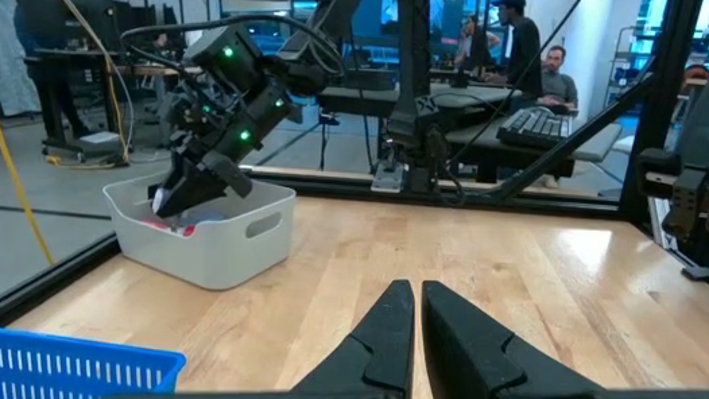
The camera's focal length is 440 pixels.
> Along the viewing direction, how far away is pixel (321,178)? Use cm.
82.1
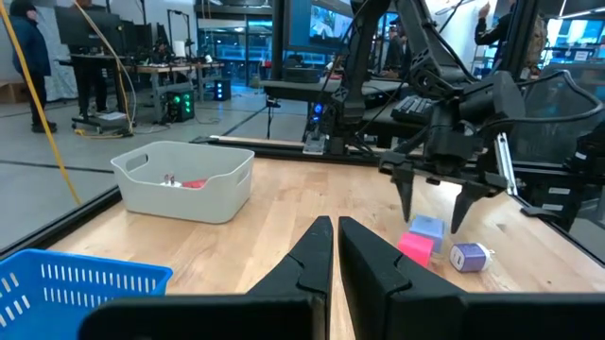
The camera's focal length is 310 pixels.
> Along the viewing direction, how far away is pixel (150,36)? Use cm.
342.2
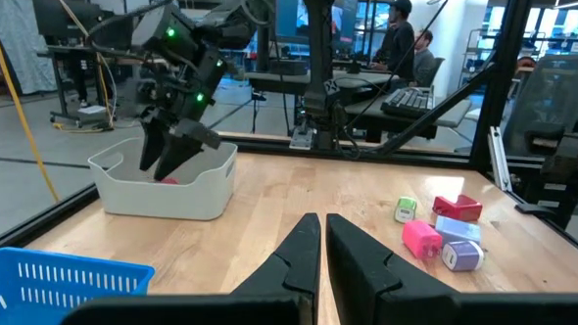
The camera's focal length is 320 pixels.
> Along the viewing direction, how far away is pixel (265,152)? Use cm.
79.9
